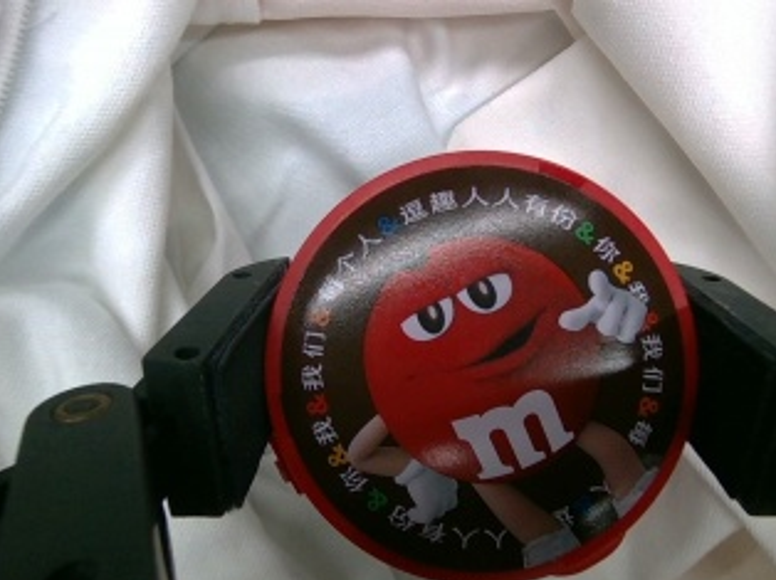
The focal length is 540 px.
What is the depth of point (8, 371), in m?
0.113
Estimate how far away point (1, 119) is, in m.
0.113
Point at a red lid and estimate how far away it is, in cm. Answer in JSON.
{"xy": [483, 341], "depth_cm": 8.3}
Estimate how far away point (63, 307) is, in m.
0.121
